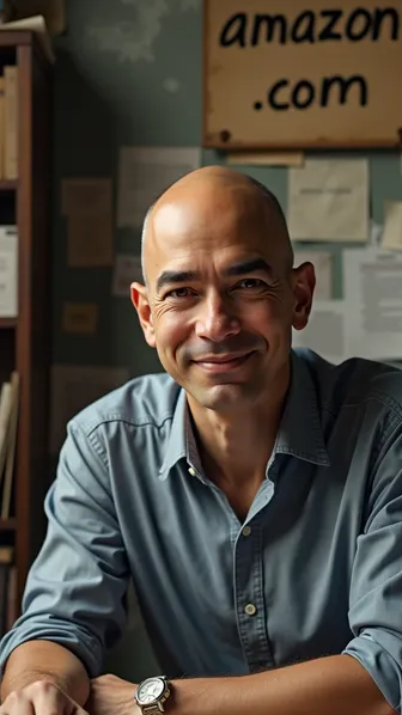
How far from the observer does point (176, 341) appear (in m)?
1.70

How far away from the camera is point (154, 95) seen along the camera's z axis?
125 inches

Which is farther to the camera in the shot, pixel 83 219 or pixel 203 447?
pixel 83 219

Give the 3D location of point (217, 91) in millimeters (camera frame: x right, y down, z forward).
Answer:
(41, -673, 3125)

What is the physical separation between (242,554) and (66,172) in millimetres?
1710

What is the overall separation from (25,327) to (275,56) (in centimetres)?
94

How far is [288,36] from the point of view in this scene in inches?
122

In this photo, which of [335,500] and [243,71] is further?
[243,71]

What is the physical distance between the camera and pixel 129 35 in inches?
125

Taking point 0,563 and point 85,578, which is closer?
point 85,578

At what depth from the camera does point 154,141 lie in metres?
3.17

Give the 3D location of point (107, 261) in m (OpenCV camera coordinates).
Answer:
(-0.24, -0.25, 3.16)

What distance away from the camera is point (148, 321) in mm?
1818

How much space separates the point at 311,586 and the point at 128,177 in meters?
1.70

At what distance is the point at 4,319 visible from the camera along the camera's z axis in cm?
288

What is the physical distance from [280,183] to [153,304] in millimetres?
1438

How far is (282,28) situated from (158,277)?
5.23ft

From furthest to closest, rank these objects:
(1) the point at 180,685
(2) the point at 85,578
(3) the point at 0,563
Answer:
1. (3) the point at 0,563
2. (2) the point at 85,578
3. (1) the point at 180,685

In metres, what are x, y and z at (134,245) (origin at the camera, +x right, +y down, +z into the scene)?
(-0.17, -0.29, 3.16)

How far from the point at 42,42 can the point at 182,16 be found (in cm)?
40

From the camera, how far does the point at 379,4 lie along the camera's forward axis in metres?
3.08

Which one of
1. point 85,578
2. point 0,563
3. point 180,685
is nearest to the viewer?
point 180,685

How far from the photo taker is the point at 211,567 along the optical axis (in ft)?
5.67
